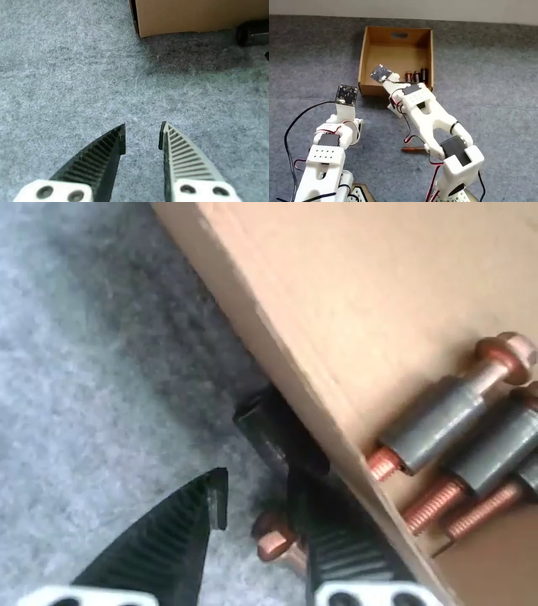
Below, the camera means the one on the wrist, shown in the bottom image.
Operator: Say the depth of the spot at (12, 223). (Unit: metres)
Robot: 0.119 m
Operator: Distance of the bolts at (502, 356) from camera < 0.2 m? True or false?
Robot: true
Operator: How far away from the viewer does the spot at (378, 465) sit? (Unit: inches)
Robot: 5.0 in
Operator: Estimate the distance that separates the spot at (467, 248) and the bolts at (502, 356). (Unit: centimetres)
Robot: 4.4 cm
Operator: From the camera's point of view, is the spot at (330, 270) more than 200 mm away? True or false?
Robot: false
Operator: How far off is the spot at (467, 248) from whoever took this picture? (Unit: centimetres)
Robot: 14.5 cm
